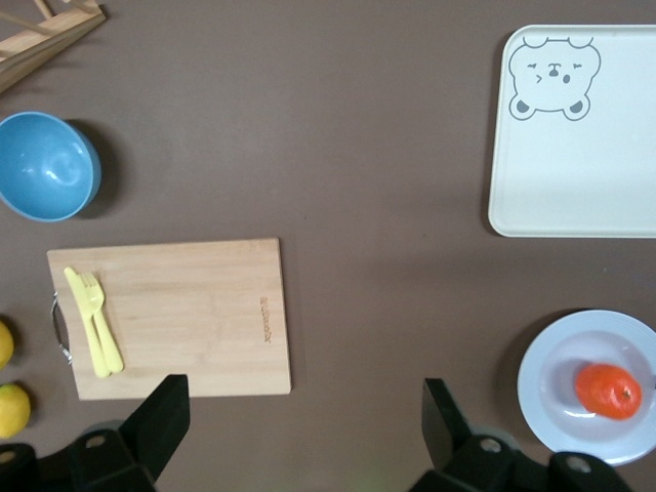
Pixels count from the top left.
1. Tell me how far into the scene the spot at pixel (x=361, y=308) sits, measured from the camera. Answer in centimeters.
58.1 centimetres
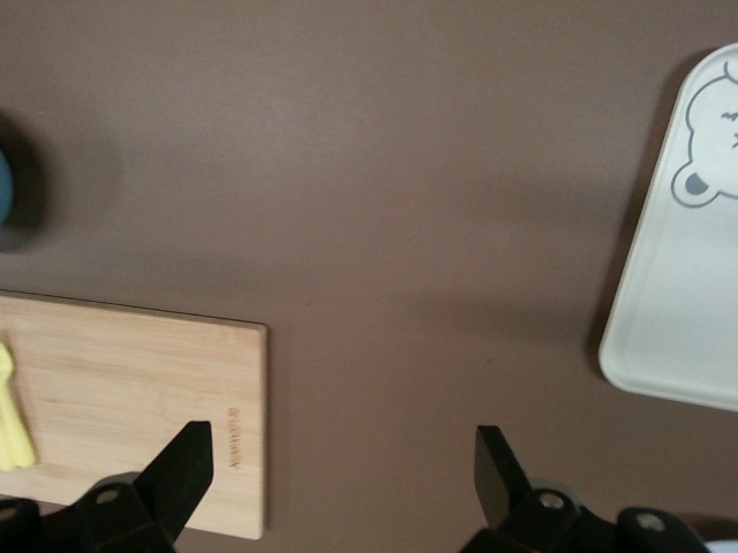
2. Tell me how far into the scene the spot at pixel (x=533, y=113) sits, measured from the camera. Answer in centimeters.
33.5 centimetres
